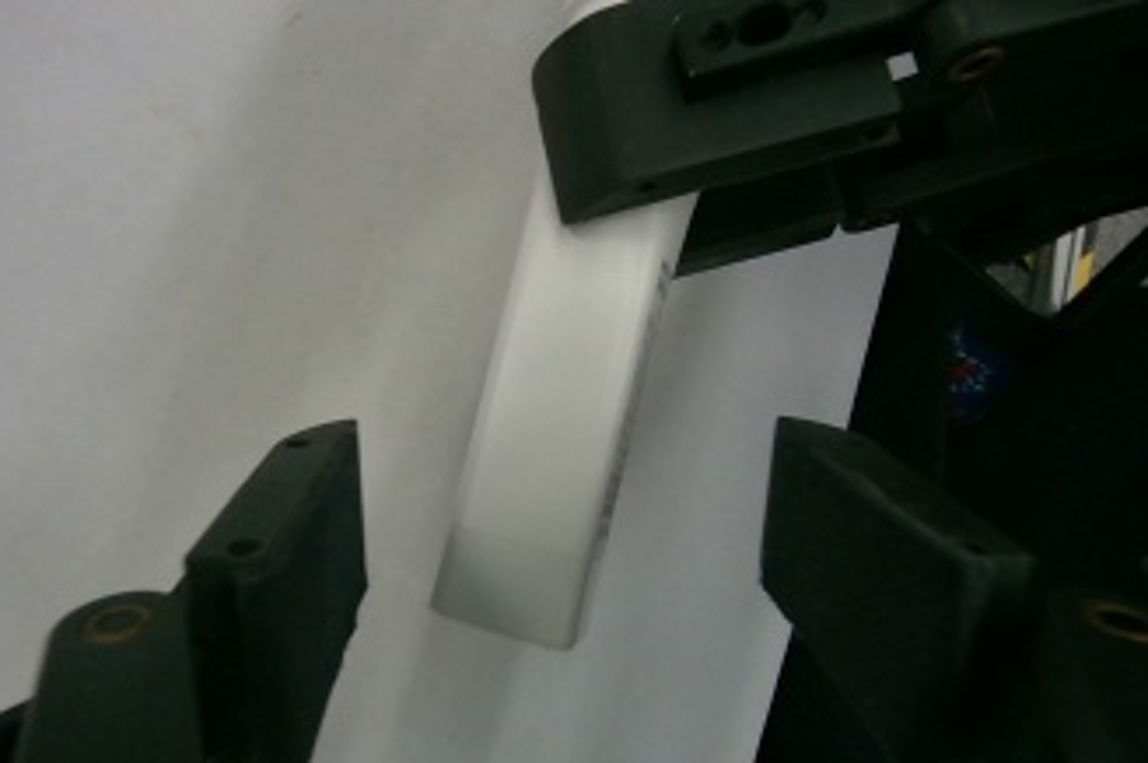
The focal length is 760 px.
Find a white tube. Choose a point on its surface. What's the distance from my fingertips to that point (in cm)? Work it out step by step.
Where the fingertips would meet: at (568, 470), depth ≈ 11.4 cm
White tube: at (593, 271), depth ≈ 9.7 cm
Forward = object depth − fingertip depth = 9.7 − 11.4 = -1.7 cm
Right of the fingertips ≈ 0.2 cm
Down from the fingertips ≈ -2.6 cm
Total distance = √(forward² + right² + down²) = √((-1.7)² + 0.2² + (-2.6)²) = 3.1 cm
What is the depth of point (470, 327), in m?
0.185
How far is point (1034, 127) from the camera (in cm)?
11.1
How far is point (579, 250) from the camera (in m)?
0.097
